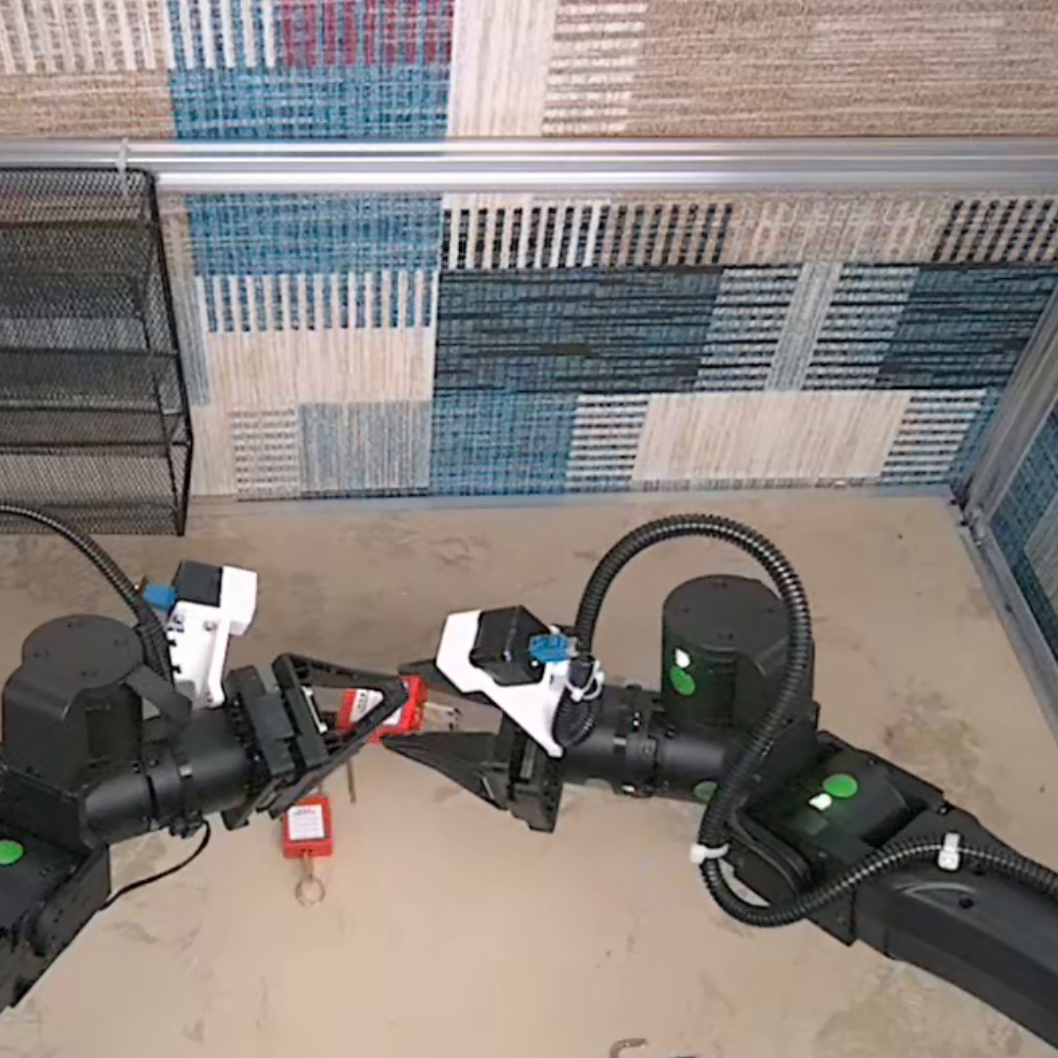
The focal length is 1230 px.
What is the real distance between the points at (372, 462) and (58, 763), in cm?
73.3
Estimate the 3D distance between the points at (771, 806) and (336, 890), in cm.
44.8
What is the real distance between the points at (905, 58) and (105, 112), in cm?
61.8
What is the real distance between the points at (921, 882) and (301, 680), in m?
0.311
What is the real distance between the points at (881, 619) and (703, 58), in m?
0.531
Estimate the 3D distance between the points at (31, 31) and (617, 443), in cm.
66.5
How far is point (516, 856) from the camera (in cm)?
98.3
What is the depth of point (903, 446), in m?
1.253
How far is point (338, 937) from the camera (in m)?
0.943
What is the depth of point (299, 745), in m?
0.639
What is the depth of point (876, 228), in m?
1.066
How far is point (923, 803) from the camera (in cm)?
57.1
